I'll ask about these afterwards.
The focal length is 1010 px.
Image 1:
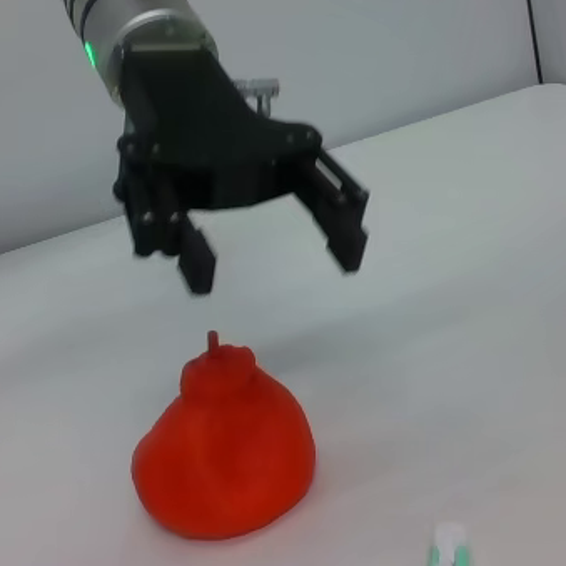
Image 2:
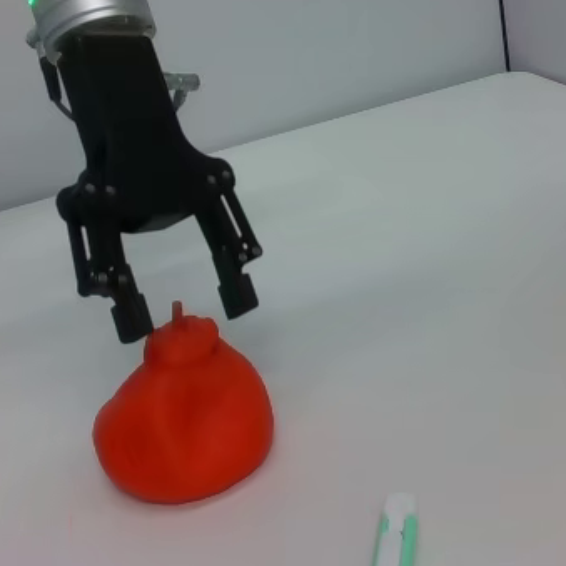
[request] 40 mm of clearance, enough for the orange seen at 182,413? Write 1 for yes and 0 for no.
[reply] 0
